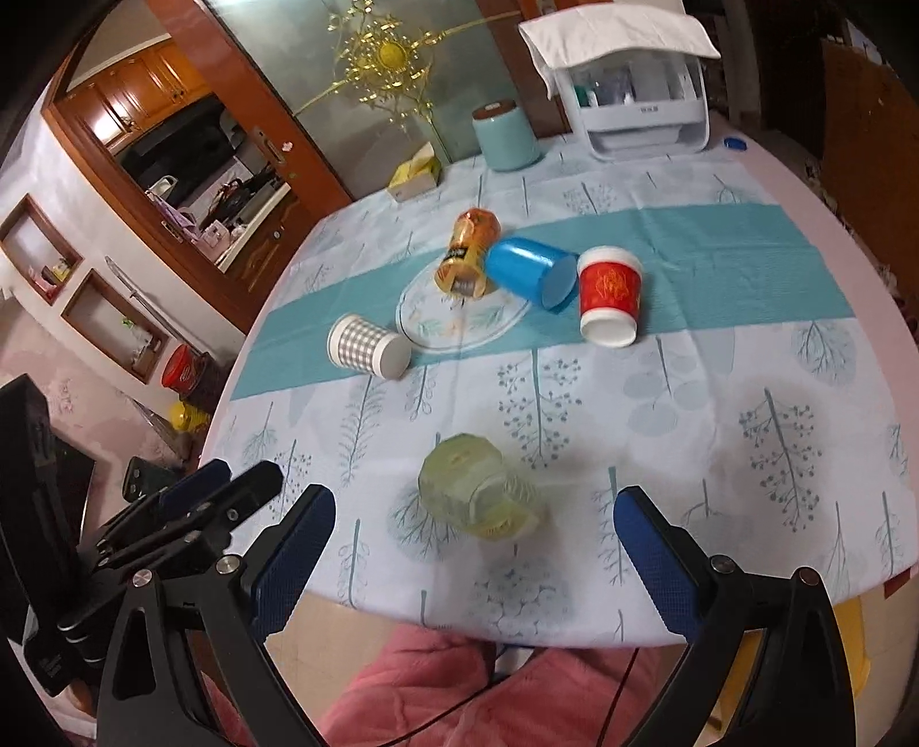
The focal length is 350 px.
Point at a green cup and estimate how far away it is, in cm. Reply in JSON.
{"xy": [474, 495], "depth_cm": 20.8}
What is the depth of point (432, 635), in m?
0.399
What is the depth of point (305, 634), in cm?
102.3
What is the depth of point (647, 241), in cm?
40.1
